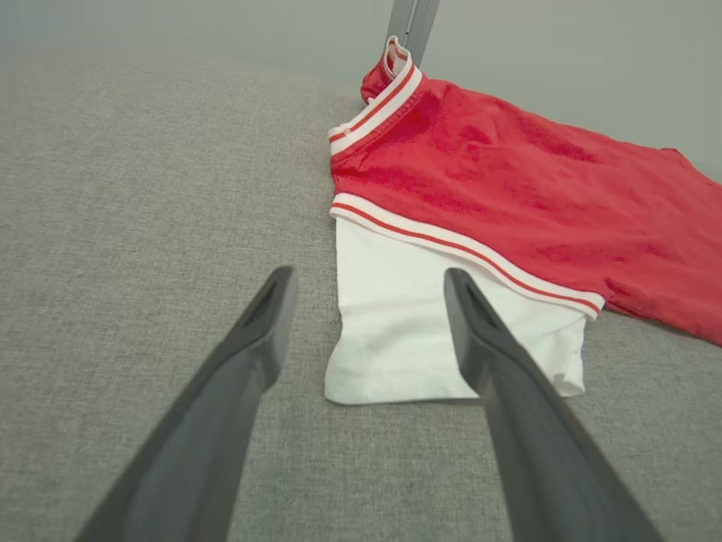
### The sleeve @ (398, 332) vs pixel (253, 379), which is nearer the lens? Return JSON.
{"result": "pixel (253, 379)"}

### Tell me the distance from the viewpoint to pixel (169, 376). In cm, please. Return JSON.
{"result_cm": 14.8}

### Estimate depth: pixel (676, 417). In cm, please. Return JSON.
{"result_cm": 18.4}

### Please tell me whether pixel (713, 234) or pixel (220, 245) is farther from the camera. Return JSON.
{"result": "pixel (713, 234)"}

